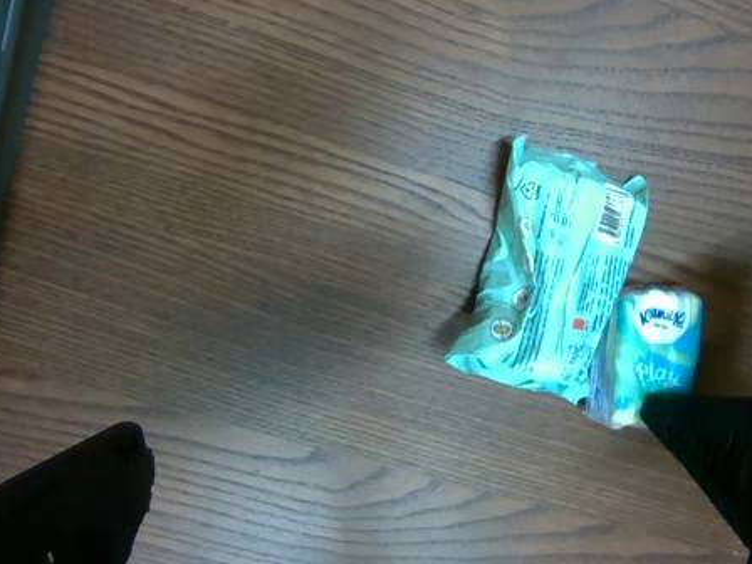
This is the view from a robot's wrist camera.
Q: For grasp planning: is the width of the teal packet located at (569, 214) more than 13 centimeters? True or false?
A: False
Q: In which horizontal direction must the teal packet be translated to be centred in the frame?
A: left
